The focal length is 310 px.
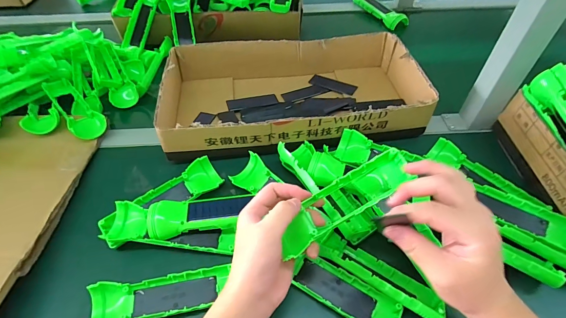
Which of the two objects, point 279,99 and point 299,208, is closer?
point 299,208

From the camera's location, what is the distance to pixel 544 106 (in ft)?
1.351

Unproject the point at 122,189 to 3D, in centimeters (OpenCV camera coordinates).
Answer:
(-23.6, 4.5, 45.0)

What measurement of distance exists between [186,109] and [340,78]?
30.3cm

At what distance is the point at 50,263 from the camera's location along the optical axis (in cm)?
38.2

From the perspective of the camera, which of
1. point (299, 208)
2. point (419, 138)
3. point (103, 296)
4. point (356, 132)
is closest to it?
point (299, 208)

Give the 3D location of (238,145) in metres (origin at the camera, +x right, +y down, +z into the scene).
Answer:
(-0.065, -0.020, 0.448)

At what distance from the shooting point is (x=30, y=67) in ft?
1.734

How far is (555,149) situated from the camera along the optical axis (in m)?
0.387

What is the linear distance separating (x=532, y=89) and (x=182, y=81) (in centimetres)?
57.2

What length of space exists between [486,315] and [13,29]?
4.123ft

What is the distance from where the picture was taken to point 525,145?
1.430ft

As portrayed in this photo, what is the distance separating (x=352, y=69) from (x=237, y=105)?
250mm

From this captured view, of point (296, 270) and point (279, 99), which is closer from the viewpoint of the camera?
point (296, 270)

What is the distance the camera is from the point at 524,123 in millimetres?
434

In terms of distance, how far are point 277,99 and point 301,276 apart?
0.328 m

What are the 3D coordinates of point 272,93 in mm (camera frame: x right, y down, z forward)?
(-20, -124, 581)

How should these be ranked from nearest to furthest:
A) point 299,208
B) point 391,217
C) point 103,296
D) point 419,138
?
point 391,217 < point 299,208 < point 103,296 < point 419,138

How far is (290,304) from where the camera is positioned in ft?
1.099

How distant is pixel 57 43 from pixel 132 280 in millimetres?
458

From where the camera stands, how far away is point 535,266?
0.332m

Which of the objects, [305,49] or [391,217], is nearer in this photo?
[391,217]

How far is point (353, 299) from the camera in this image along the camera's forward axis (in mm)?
343
